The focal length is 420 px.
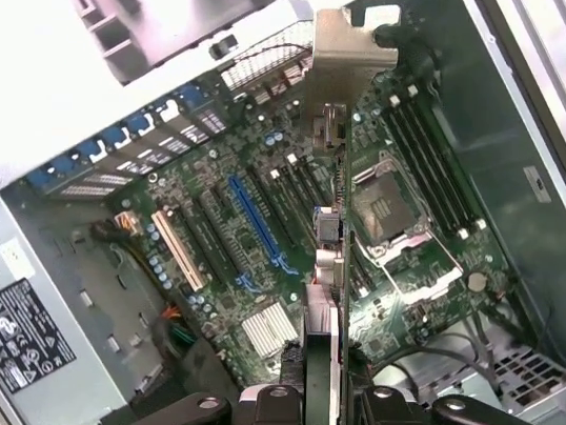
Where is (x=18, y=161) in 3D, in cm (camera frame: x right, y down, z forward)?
(-16.8, -3.2, 27.2)

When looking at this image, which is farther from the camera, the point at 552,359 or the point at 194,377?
the point at 552,359

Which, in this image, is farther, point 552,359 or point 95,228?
point 552,359

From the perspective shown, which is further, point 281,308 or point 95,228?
point 281,308

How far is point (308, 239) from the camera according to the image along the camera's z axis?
41.6cm

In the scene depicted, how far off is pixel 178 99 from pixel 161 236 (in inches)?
6.21

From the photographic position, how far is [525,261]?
14.91 inches

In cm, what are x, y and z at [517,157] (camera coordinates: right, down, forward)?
(17.4, -4.1, 30.1)

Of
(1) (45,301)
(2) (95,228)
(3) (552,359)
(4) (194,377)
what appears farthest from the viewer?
(3) (552,359)

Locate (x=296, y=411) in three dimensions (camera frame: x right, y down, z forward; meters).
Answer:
(0.003, 0.046, 0.093)

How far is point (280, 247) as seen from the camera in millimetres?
417

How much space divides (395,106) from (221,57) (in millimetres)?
205

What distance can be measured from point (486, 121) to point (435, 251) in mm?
145

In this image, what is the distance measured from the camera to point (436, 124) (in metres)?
0.412

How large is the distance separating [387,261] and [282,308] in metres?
0.117

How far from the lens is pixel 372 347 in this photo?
41.7 centimetres

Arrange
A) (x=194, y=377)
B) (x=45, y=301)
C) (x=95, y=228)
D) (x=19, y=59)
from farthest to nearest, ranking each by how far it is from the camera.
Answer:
(x=19, y=59) > (x=95, y=228) > (x=194, y=377) > (x=45, y=301)

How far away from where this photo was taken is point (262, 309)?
0.419 m

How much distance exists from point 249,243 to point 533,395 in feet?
0.977

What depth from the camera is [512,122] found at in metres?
0.281

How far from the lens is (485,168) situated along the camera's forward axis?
36.6 cm

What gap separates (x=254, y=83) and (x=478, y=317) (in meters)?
0.328

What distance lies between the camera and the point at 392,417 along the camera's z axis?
0.090 m
